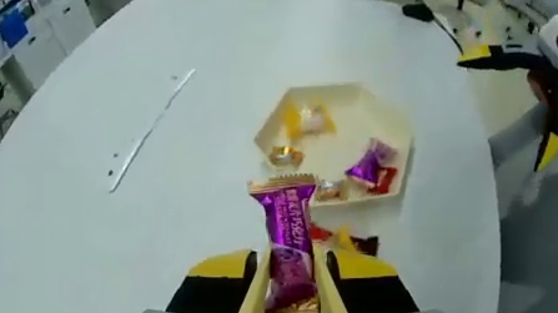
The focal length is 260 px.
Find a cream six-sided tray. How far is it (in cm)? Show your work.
Location: (363, 117)
Endpoints: (260, 149), (412, 140)
Size in pixels = √((412 − 260)² + (149 − 140)²) = 152 px
Physical size ≈ 21.3 cm
Depth = focal length × physical size / size in pixels = 260 × 21.3 / 152 = 36.4 cm
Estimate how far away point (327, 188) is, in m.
0.32
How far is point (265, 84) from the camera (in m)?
0.47
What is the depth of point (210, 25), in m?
0.63
